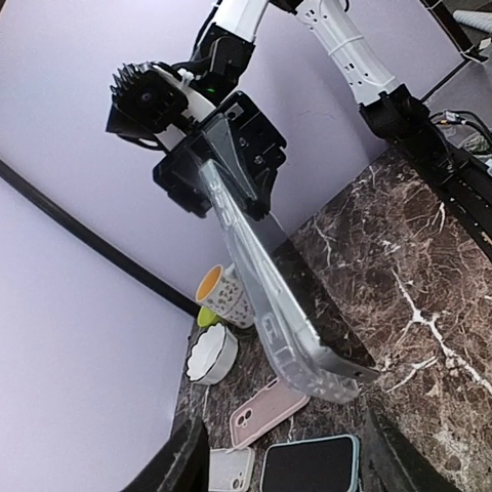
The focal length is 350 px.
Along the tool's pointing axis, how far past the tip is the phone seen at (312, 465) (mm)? 163 millimetres
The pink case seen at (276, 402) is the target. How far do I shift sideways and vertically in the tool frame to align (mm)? left 7 millimetres and down 323 millimetres
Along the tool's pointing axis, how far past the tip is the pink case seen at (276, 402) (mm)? 292 millimetres
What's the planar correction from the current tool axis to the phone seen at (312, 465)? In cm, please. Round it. right 4 centimetres and down 30 centimetres
